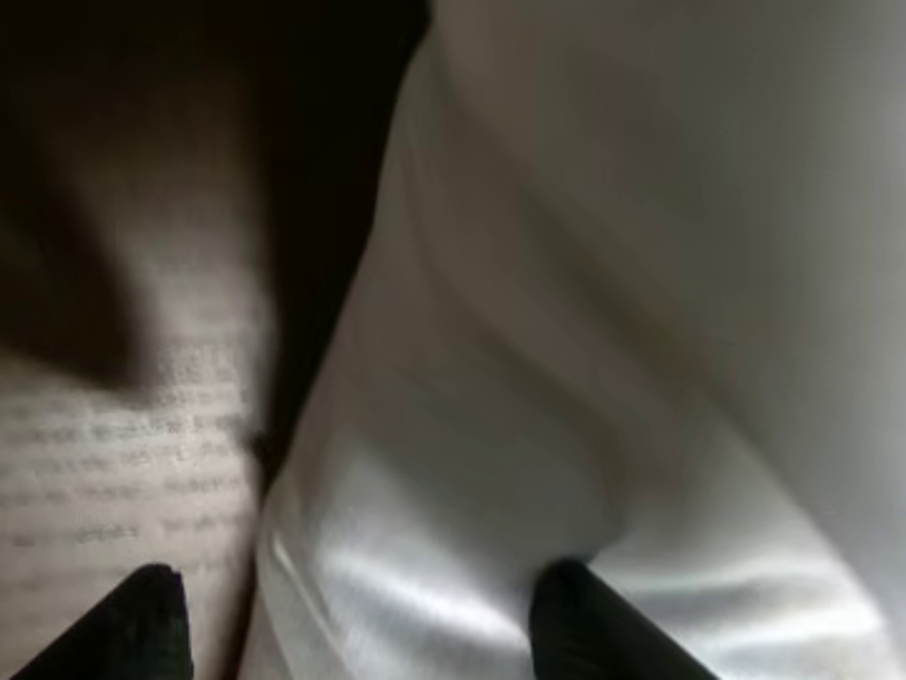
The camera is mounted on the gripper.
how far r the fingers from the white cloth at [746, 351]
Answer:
roughly 6.2 centimetres
